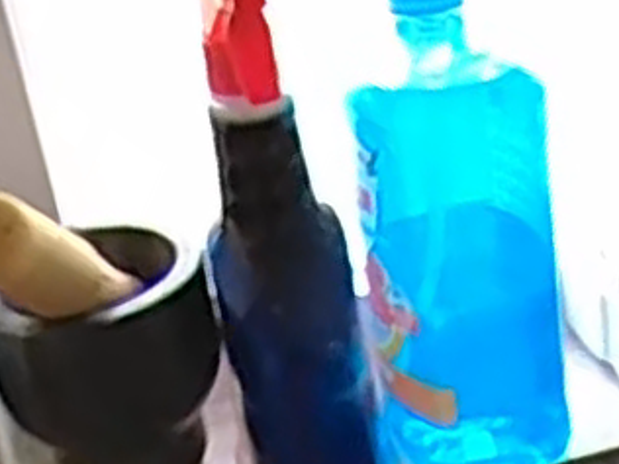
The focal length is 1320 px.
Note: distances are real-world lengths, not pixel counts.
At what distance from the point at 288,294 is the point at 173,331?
0.057m

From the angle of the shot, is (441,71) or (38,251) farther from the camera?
(441,71)

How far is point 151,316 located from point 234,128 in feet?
0.301

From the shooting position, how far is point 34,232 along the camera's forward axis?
1.659 ft

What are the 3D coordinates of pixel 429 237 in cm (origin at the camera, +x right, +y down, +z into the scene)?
(5.9, 0.3, 64.1)

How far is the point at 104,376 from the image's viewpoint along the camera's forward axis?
590 millimetres

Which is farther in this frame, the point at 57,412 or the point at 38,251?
the point at 57,412

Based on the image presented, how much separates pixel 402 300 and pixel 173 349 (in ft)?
0.346

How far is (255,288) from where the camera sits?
56.9cm

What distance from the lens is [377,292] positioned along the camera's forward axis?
0.613m

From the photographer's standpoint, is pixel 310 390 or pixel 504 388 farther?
pixel 504 388

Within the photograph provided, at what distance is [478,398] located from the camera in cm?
63.9

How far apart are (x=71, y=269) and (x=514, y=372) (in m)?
0.224

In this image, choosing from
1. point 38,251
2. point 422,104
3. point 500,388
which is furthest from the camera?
point 500,388

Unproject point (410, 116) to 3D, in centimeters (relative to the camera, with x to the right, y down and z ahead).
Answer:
(4.3, -5.0, 56.7)

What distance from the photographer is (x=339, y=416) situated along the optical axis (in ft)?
1.904

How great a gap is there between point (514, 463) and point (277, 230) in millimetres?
181

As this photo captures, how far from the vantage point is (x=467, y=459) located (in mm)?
648

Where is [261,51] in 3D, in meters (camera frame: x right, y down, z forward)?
(-0.018, -0.070, 0.515)

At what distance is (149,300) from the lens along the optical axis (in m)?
0.582

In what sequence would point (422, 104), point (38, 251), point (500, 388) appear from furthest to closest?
point (500, 388), point (422, 104), point (38, 251)

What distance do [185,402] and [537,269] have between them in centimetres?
17.6

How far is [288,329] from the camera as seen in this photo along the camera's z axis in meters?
0.570
